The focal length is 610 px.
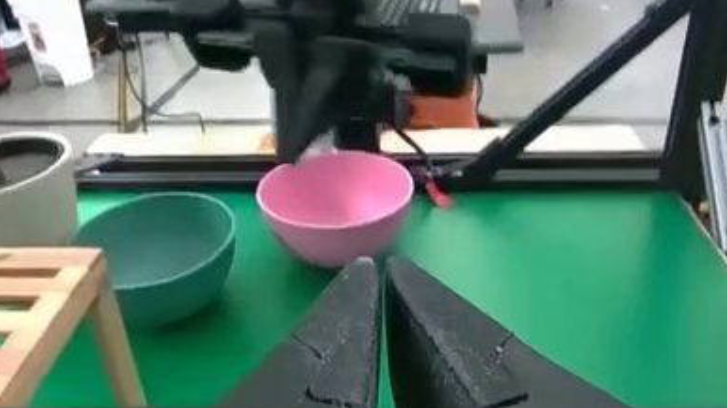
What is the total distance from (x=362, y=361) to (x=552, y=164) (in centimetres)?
71.1

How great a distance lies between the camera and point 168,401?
461 millimetres

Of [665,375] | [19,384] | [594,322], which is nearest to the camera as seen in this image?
[19,384]

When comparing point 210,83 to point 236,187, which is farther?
point 210,83

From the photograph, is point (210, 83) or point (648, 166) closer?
point (648, 166)

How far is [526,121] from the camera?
69.1cm

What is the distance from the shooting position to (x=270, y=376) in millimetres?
64

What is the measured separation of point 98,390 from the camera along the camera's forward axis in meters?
0.471

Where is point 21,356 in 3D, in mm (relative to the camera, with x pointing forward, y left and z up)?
(267, 154, -69)

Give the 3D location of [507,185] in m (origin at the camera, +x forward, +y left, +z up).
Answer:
(0.717, -0.165, 0.022)

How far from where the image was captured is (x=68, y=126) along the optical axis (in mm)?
3214

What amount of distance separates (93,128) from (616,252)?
122.46 inches

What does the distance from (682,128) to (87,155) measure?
0.736 meters

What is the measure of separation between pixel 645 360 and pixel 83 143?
3.044m

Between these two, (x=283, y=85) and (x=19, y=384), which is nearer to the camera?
(x=19, y=384)

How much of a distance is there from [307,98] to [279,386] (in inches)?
12.14

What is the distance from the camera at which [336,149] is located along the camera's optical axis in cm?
71.1

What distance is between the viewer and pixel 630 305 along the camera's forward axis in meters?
0.541

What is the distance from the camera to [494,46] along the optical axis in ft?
3.425

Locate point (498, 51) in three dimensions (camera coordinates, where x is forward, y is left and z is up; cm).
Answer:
(104.6, -22.8, 26.1)

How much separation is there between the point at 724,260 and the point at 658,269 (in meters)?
0.067

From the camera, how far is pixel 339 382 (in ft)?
0.209

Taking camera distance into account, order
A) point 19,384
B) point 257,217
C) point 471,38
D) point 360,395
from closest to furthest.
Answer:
1. point 360,395
2. point 19,384
3. point 471,38
4. point 257,217
